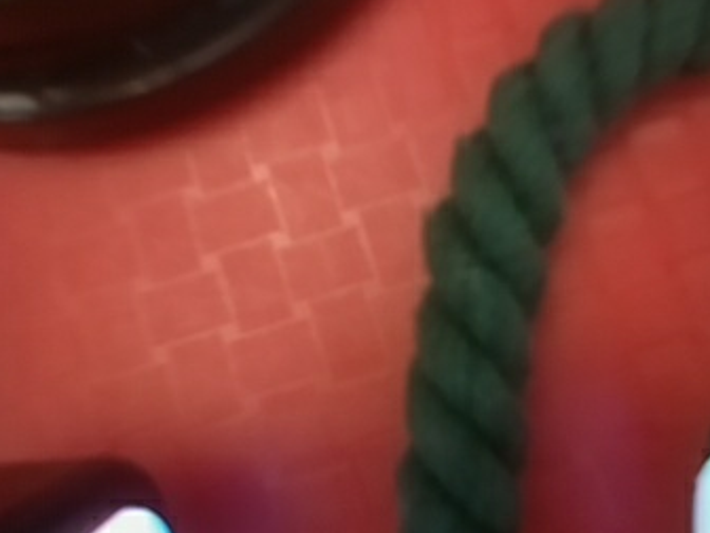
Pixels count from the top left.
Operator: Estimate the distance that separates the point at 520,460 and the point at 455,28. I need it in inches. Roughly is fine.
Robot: Approximately 2 in.
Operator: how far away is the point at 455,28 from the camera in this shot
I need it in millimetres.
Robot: Maybe 85 mm.
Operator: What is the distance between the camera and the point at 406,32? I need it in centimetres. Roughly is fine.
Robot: Its depth is about 9 cm.
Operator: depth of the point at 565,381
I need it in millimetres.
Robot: About 78 mm from the camera.
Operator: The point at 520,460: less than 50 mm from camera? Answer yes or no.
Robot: No.
